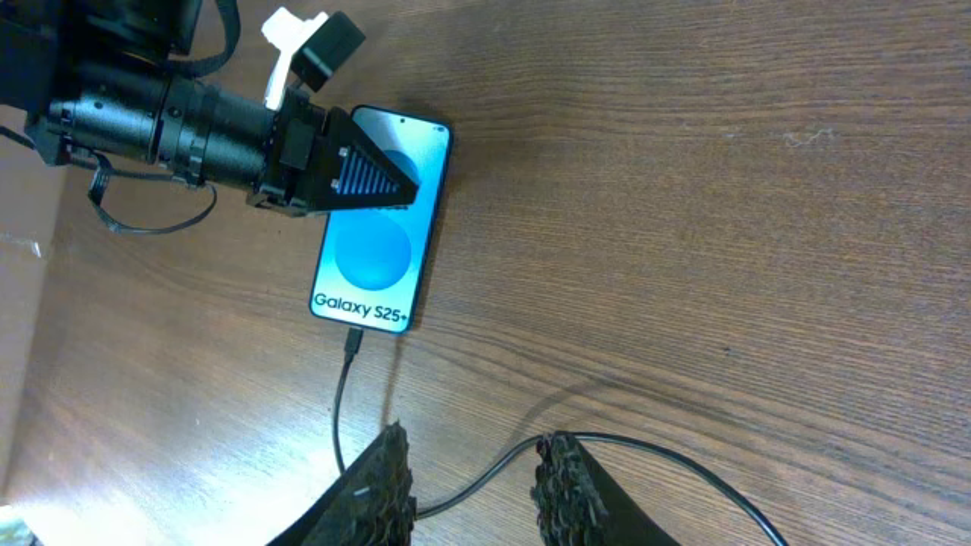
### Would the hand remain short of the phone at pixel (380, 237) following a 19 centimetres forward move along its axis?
Yes.

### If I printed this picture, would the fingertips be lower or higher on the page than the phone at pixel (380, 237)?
Lower.

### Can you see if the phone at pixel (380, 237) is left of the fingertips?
Yes.

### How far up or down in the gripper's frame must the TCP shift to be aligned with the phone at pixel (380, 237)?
5.9 centimetres down.

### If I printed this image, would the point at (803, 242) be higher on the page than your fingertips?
Yes.

